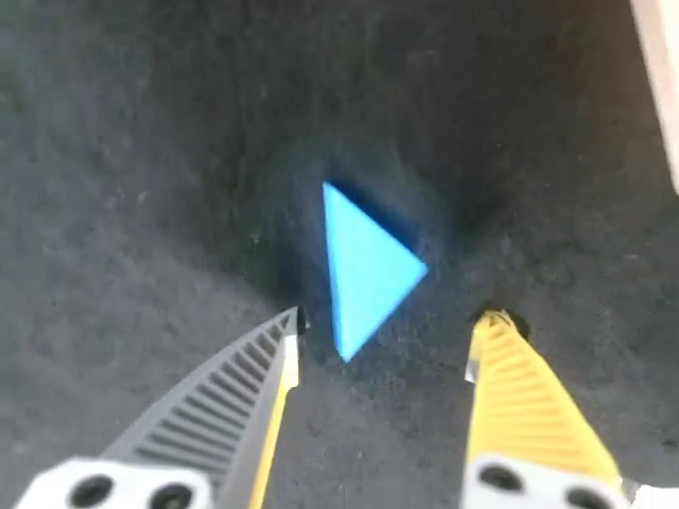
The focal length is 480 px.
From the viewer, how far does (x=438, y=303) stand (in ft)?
0.457

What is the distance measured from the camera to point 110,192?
0.109 m

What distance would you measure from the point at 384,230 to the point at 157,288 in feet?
0.194

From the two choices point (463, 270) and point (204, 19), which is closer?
point (204, 19)

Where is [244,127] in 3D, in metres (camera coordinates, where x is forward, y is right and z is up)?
(0.107, -0.019, 0.027)

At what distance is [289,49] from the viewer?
0.102 m

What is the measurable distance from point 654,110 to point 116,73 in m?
0.128

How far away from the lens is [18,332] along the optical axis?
121mm

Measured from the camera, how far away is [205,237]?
0.117 m

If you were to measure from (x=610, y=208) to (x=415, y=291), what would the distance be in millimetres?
58

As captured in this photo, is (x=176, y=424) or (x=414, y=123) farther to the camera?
(x=414, y=123)

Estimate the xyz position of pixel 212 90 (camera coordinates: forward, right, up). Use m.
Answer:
(0.103, -0.025, 0.034)

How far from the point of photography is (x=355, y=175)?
4.59 inches

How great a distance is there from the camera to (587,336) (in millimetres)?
157

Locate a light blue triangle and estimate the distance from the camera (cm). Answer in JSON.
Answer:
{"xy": [367, 270], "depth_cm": 12.5}

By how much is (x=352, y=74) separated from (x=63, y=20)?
5.8 centimetres

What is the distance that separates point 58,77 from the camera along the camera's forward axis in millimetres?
98

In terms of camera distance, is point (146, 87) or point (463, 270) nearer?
point (146, 87)
